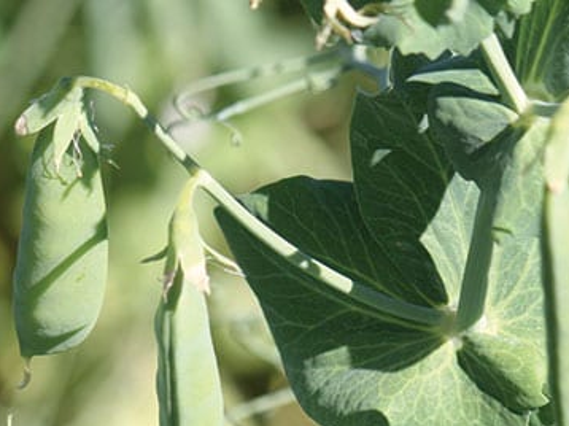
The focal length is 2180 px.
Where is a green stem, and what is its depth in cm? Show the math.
Location: (269, 232)
Edges: (72, 80), (437, 325)
Apparent size = sqrt((437 - 72)^2 + (325 - 80)^2) = 440 px
Real size: about 8.6 cm
Depth = focal length * real size / apparent size = 2180 * 8.6 / 440 = 42.6 cm
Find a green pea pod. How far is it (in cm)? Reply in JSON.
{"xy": [188, 385], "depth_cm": 41.3}
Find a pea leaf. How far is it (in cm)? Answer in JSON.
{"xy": [406, 267], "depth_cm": 46.3}
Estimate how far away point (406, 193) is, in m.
0.455
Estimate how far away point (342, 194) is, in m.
0.464
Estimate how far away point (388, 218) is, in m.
0.458
